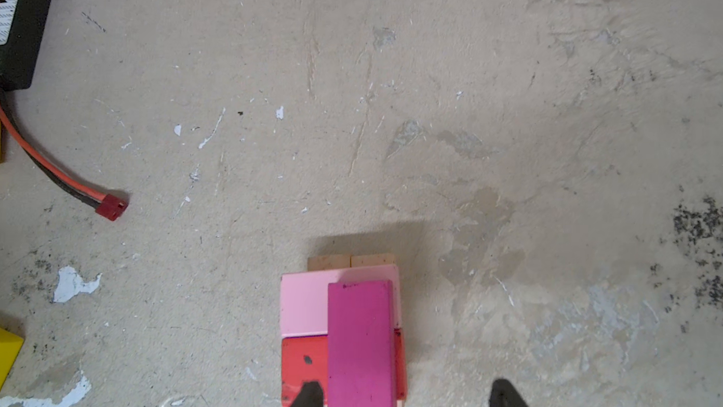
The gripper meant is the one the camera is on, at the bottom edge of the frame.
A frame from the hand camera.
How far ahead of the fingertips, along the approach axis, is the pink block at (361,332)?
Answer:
Roughly 55 mm.
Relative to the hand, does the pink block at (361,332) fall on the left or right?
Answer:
Left for the pink block at (361,332).
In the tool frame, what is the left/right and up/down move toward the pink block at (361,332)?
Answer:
Shift 17 mm to the left and 32 mm down.
